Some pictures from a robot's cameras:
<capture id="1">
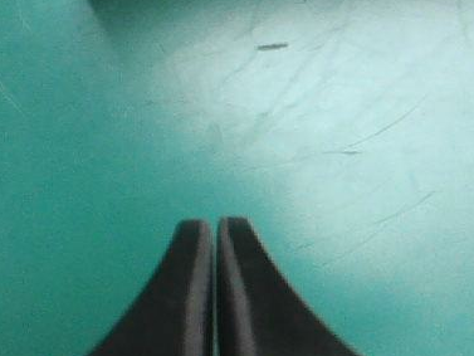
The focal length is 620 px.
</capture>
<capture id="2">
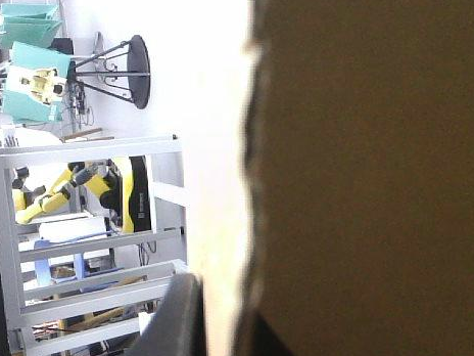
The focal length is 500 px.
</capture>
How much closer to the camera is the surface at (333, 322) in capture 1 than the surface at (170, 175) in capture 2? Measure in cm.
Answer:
296.8
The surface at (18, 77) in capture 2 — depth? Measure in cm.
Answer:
280.9
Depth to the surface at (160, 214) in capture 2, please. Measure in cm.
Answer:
344.0
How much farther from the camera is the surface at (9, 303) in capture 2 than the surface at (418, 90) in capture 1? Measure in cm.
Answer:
155.6
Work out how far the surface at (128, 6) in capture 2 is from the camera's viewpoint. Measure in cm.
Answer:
322.8
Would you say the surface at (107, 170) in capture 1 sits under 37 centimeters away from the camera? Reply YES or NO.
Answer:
YES
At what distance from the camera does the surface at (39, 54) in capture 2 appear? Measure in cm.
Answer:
284.4
